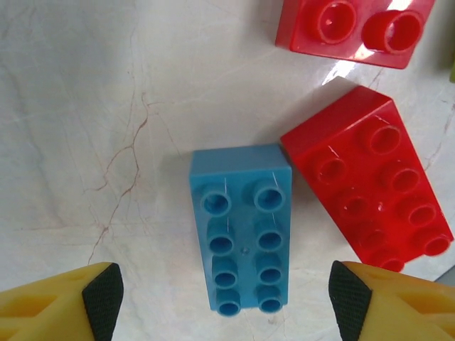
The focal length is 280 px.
A curtain drawn across the picture starting from the right side would cover which first, the blue lego @ (242, 226) or the red lego @ (369, 177)? the red lego
Suppose the blue lego @ (242, 226) and the red lego @ (369, 177) trade spots. Would the blue lego @ (242, 226) then be the one farther right in the image? yes
